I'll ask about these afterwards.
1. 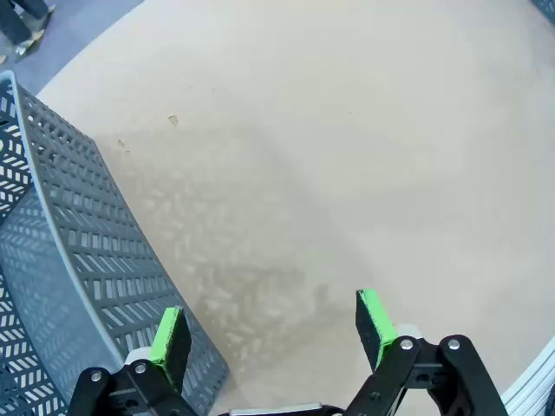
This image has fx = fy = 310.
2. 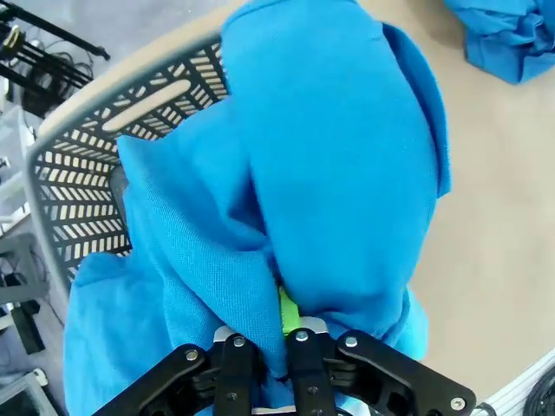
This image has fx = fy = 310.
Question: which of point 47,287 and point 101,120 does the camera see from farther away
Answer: point 47,287

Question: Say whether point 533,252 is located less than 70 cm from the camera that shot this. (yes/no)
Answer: Yes.

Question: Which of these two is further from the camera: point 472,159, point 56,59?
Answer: point 56,59

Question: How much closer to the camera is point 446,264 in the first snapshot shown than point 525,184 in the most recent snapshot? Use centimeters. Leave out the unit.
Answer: 5.6

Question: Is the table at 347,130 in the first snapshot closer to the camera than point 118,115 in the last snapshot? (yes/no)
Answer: No.

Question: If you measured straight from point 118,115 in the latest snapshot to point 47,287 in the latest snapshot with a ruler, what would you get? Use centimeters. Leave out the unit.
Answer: 154.9

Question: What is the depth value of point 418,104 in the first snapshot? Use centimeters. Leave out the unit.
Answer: 25.7

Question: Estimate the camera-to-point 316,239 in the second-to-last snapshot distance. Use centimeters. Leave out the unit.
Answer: 25.0

